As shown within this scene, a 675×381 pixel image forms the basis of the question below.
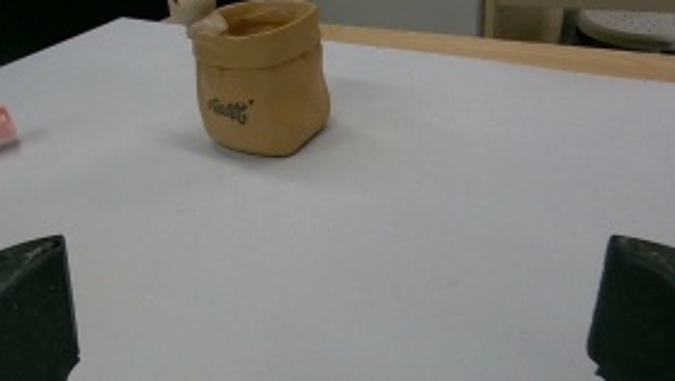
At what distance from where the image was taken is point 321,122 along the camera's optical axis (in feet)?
1.104

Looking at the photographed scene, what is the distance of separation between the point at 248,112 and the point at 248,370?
0.529 ft

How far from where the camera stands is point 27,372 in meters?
0.070

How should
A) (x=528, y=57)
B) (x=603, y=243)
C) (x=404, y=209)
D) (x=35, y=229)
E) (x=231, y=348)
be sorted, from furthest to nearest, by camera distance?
(x=528, y=57) → (x=35, y=229) → (x=404, y=209) → (x=603, y=243) → (x=231, y=348)

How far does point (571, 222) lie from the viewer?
24.7cm

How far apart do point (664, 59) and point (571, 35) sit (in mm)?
1661

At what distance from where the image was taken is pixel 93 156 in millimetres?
359

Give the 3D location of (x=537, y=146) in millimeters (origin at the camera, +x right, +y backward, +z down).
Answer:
(109, -304, -24)

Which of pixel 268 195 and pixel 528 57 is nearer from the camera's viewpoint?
pixel 268 195

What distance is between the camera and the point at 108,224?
0.938ft

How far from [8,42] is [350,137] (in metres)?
1.146

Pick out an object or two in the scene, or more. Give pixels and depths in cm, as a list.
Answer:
- small tan pouch (258, 76): 29.5 cm

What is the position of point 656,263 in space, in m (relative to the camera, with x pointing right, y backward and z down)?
(0.047, -0.083, 0.011)

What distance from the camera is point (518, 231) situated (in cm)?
24.6

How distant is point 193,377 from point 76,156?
0.235m

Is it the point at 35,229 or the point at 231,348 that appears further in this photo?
the point at 35,229

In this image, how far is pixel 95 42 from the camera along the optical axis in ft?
1.988

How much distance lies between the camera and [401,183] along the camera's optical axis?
288 mm
